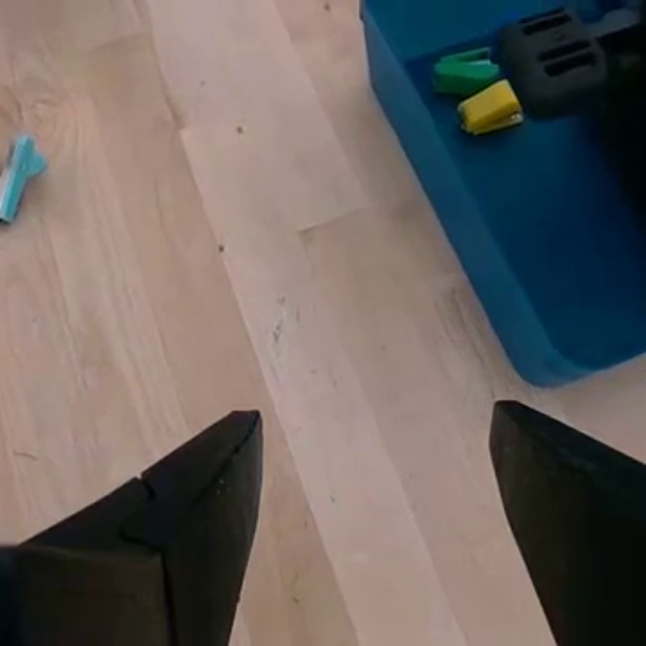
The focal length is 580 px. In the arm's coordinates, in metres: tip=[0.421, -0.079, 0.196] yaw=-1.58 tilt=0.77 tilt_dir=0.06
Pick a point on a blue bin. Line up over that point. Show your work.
Blue bin: at (575, 284)
Spot straight below the gripper: (366, 520)
Error right in the image ~ 0.121 m
Error up in the image ~ 0.125 m
Image right, in the arm's axes = (cos(yaw), sin(yaw)) = (cos(-1.58), sin(-1.58)) = (-0.009, -1.000)
Image up, in the arm's axes = (-sin(yaw), cos(yaw)) = (1.000, -0.009)
Move = error right * image right + error up * image up = 0.121 * (-0.009, -1.000) + 0.125 * (1.000, -0.009) = (0.124, -0.122) m
Goal = tip + move = (0.421, -0.079) + (0.124, -0.122) = (0.545, -0.201) m
Distance to move = sqrt(0.124**2 + (-0.122)**2) = 0.174 m
Lined up before moving (within 0.02 m)? 0.174 >= 0.02, so no
